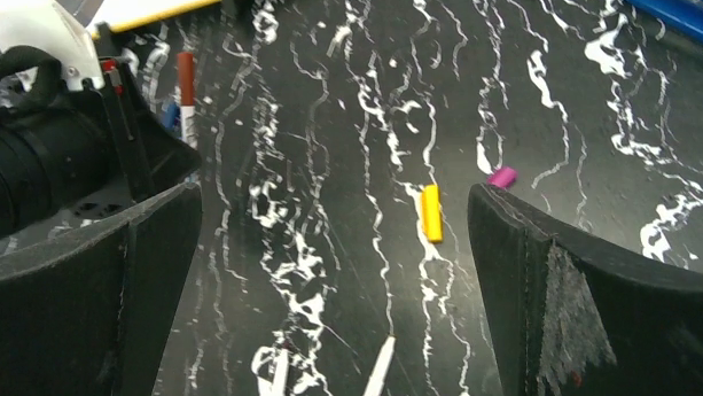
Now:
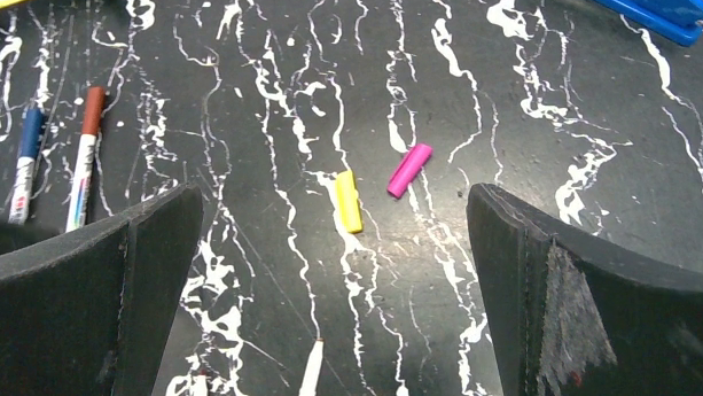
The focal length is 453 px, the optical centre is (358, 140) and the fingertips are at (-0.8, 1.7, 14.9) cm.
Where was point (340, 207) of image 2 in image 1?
[423, 217]
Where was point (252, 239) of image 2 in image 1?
[341, 236]
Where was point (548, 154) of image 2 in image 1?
[636, 191]
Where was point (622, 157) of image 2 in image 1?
out of view
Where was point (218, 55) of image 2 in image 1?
[327, 70]
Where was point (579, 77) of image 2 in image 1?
[677, 118]
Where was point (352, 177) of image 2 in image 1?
[437, 191]
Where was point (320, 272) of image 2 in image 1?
[399, 274]
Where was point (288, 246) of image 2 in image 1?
[372, 246]
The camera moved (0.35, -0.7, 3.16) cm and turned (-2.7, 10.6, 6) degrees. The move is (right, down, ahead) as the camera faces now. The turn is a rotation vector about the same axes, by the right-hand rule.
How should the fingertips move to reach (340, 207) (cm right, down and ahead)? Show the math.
In image 1: (423, 217)
Lens distortion: small
Corrected for the turn = (423, 217) rotated by (2.7, -10.6, -6) degrees = (345, 192)
Shift in y = 192 - 207 = -15 px
Pixels from centre = 192 - 140 = 52 px
Depth = (focal length · move down - pixels from centre · move ahead) / shift = (453 · (-0.7) - 52 · 3.16) / (-15) = (-317.1 - 164.32) / (-15) = -481.42 / (-15) = 32.1 cm
Right of the camera = (x - centre x) · depth / focal length = (340 - 358) · 32.1 / 453 = -1.3 cm
Down from the camera = (y - centre y) · depth / focal length = (207 - 140) · 32.1 / 453 = 4.7 cm
From the fingertips = (right, down, depth) - fingertips = (-1.3, 4.7, 32.1) - (-0.8, 1.7, 14.9) = (-0.5, 3.0, 17.2) cm
Would closing now pinch that exact spot? no
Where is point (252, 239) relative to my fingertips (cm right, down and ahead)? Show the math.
In image 1: (341, 236)
Lens distortion: small
Corrected for the turn = (341, 236) rotated by (2.7, -10.6, -6) degrees = (265, 221)
Shift in y = 221 - 239 = -18 px
Pixels from centre = 221 - 140 = 81 px
Depth = (focal length · move down - pixels from centre · move ahead) / shift = (453 · (-0.7) - 81 · 3.16) / (-18) = (-317.1 - 255.96) / (-18) = -573.06 / (-18) = 31.8 cm
Right of the camera = (x - centre x) · depth / focal length = (252 - 358) · 31.8 / 453 = -7.4 cm
Down from the camera = (y - centre y) · depth / focal length = (239 - 140) · 31.8 / 453 = 6.9 cm
From the fingertips = (right, down, depth) - fingertips = (-7.4, 6.9, 31.8) - (-0.8, 1.7, 14.9) = (-6.6, 5.2, 16.9) cm
Would closing now pinch that exact spot? no
